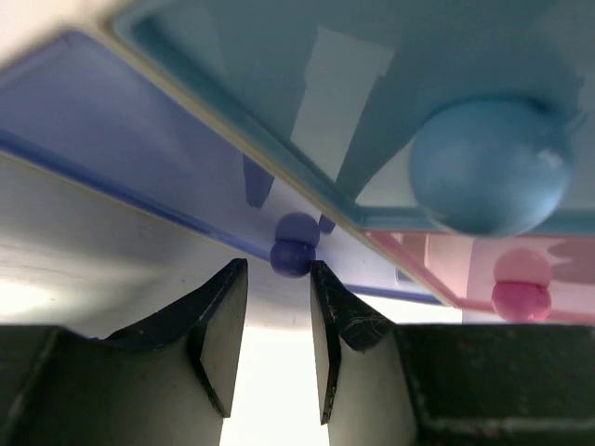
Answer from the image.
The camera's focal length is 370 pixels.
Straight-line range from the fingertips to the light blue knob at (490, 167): one hundred one millimetres.
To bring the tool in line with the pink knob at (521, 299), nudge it right.
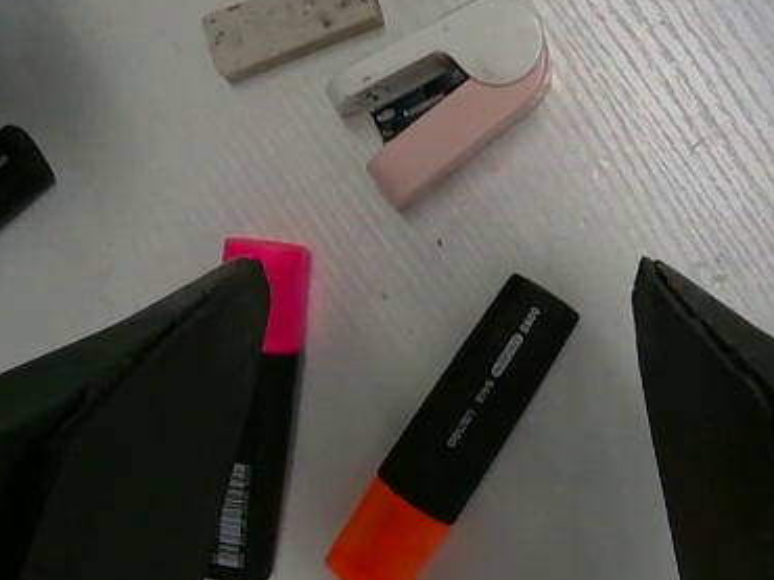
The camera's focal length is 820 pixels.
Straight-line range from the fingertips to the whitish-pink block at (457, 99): ninety-three millimetres.
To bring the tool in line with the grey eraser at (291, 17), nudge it left.
